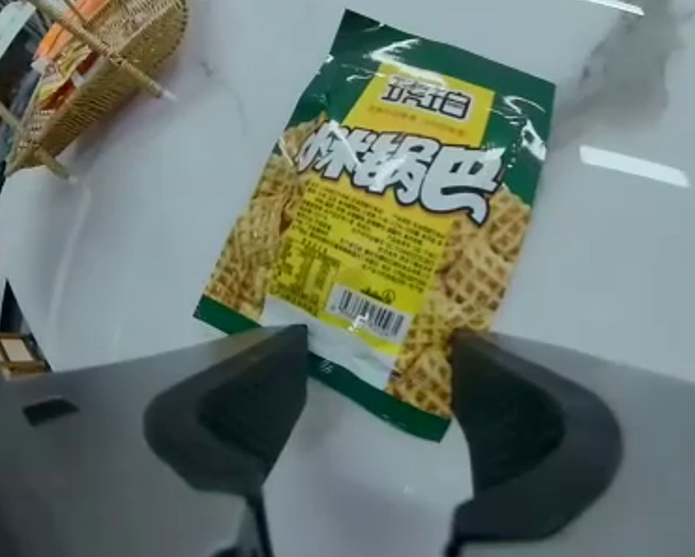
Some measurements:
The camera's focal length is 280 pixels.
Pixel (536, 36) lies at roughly 9.9 cm from the camera.
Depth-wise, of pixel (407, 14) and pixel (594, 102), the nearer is pixel (594, 102).
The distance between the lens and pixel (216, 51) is 17.1 cm.
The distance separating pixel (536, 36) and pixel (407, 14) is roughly 8.5 cm.
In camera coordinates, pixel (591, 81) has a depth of 9.1 cm.
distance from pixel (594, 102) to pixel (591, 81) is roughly 1.5 cm
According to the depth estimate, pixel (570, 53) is 9.3 cm from the camera.
